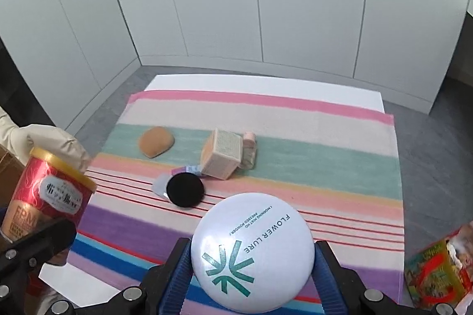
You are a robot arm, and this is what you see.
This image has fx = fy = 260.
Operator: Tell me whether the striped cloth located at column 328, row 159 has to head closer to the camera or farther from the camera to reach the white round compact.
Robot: closer
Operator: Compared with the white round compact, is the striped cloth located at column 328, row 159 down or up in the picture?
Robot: up
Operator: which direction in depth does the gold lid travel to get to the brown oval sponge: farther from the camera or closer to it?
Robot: farther
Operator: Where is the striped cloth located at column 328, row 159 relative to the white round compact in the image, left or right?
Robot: right
